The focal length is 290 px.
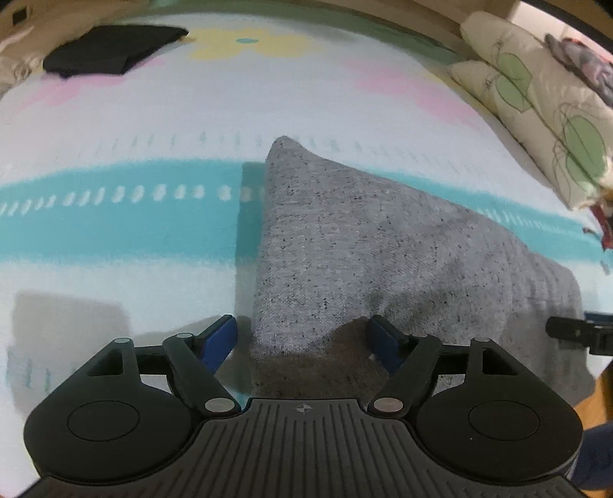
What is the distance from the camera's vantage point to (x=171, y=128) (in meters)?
0.26

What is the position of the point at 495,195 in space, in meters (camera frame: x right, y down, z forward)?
(0.269, -0.087, 0.334)

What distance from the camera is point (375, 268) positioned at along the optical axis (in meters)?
0.17

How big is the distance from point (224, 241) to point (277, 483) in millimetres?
176

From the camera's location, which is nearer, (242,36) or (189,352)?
(189,352)

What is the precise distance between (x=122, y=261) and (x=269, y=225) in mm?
109

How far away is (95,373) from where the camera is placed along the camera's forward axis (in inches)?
2.74

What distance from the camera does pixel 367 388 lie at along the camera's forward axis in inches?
5.48

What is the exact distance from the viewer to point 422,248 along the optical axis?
0.597ft

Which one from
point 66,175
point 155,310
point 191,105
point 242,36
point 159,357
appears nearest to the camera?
point 159,357

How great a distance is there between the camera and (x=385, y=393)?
0.07m

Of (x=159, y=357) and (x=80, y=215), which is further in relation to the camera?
(x=80, y=215)

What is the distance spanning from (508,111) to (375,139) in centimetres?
51.4

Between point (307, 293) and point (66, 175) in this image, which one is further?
point (66, 175)

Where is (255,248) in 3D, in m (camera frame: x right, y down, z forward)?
(-0.034, -0.007, 0.202)

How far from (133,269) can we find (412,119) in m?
0.42

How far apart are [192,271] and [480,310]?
0.639 feet

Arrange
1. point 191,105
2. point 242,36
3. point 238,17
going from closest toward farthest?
point 191,105
point 242,36
point 238,17

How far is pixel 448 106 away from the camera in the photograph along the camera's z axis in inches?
19.09

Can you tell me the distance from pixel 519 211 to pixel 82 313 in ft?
1.67

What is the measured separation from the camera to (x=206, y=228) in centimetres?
20.3

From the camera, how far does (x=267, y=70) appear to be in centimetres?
37.8

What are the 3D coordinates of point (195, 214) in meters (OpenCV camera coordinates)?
(-0.081, -0.033, 0.208)
